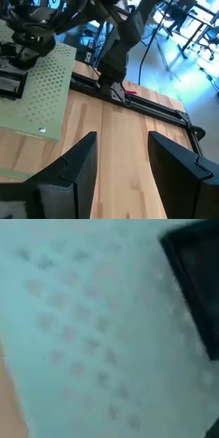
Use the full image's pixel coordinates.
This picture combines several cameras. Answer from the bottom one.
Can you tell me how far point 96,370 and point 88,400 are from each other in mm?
14

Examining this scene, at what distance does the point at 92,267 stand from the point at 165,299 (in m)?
0.036

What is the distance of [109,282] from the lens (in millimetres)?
215

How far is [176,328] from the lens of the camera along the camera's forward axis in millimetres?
218

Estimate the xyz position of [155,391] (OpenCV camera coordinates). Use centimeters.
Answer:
(2.2, 2.9, 21.3)

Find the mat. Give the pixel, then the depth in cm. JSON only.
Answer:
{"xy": [91, 346], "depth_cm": 21.1}

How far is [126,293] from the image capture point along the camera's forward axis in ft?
0.708

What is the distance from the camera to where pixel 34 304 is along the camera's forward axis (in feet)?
0.687

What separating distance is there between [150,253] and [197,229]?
0.086 ft

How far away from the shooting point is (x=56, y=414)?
0.206m

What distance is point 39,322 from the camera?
209 millimetres

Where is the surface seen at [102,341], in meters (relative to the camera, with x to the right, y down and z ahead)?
(-0.002, 0.006, 0.212)

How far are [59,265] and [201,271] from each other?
2.49 inches

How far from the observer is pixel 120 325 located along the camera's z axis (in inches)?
8.41

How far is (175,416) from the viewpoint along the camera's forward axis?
0.212m
